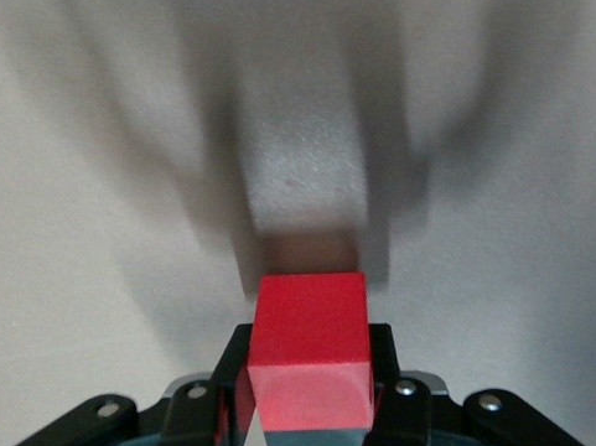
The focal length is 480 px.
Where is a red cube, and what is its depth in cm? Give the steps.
Pixel: (310, 352)
Edge pixels: (306, 274), (312, 428)
Span in pixels = sqrt((312 - 306)**2 + (428 - 274)**2) = 154 px
Physical span ~ 4.6 cm
Distance from the camera = focal length * physical span / span in pixels = 480 * 4.6 / 154 = 14.3 cm
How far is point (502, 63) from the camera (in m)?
0.129
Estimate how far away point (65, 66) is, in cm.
12.1
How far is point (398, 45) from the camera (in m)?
0.124
